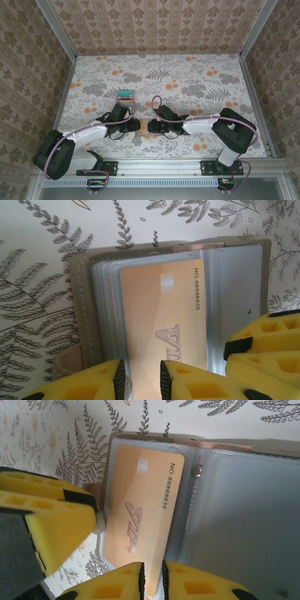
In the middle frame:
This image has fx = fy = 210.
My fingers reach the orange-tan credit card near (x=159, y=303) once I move 0.8 cm right, 2.0 cm up and 2.6 cm forward.
